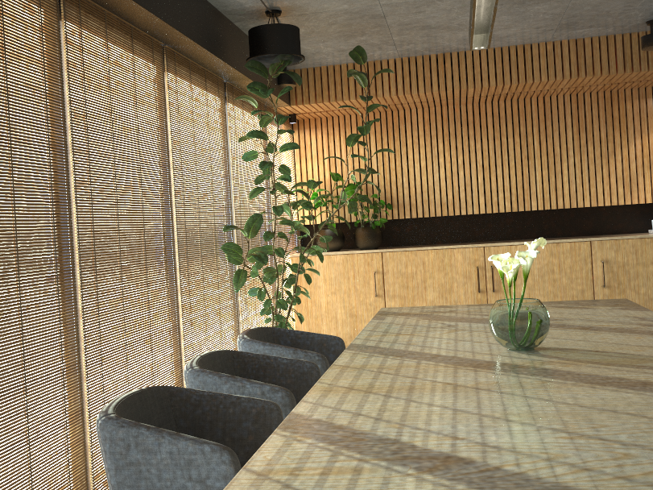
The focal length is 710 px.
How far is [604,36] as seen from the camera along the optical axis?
25.7ft

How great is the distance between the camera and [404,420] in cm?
242

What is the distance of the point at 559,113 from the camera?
356 inches

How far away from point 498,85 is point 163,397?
6.09 m

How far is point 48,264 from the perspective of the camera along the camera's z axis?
12.3ft

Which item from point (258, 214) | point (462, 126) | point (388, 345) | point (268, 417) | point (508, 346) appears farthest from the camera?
point (462, 126)

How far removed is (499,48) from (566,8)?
1386mm

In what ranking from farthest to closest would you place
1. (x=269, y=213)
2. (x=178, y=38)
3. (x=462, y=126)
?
1. (x=462, y=126)
2. (x=269, y=213)
3. (x=178, y=38)

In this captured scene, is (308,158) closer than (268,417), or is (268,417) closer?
(268,417)

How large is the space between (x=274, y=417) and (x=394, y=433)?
1.04 m

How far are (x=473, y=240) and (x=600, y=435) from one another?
7.45 meters

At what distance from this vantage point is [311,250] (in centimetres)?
752

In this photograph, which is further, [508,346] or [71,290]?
[71,290]

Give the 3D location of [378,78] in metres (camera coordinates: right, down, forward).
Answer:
(0.60, -1.94, 8.29)

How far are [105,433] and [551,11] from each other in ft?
19.1

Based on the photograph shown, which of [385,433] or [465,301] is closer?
[385,433]

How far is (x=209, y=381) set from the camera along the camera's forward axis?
11.6 ft

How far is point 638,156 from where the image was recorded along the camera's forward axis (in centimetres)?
888

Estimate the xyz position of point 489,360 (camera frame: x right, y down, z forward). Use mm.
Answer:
(755, 534, 3333)

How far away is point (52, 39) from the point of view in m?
3.90

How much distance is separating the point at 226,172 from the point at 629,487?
5473 mm

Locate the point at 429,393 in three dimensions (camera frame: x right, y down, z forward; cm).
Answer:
(40, 57, 277)

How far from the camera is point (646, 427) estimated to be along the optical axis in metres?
2.19
